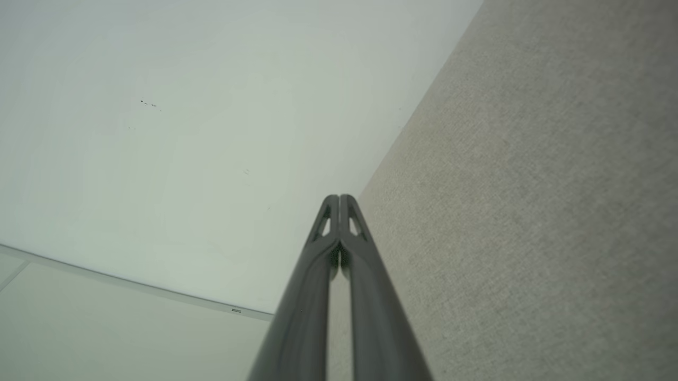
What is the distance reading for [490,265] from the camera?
0.181 meters

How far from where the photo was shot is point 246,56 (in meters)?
0.538

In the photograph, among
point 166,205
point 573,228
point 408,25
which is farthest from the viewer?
point 166,205

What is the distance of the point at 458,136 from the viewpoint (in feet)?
0.863

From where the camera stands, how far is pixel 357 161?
26.42 inches

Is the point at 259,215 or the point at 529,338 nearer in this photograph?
the point at 529,338

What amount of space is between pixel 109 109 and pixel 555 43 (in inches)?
33.27

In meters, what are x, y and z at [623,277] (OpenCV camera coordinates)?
(0.136, 0.043, 0.116)

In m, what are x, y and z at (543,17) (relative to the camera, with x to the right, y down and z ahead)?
(0.175, -0.144, 0.211)

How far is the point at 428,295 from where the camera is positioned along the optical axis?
227mm

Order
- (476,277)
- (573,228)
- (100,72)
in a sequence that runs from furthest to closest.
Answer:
(100,72) → (476,277) → (573,228)

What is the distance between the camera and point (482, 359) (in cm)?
16.6

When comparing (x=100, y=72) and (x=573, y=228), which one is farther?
(x=100, y=72)

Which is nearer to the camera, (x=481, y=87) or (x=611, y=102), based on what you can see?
(x=611, y=102)

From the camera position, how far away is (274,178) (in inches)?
28.02

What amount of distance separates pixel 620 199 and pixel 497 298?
89 millimetres

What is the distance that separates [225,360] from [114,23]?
1114 millimetres

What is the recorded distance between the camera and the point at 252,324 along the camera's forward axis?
111.3 centimetres

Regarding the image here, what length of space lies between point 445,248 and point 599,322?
11.3 centimetres

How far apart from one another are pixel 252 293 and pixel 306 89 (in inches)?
33.64

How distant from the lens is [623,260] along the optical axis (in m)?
0.118

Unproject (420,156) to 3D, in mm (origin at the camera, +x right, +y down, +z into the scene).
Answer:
(104, -39, 325)

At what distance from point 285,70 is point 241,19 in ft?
0.398
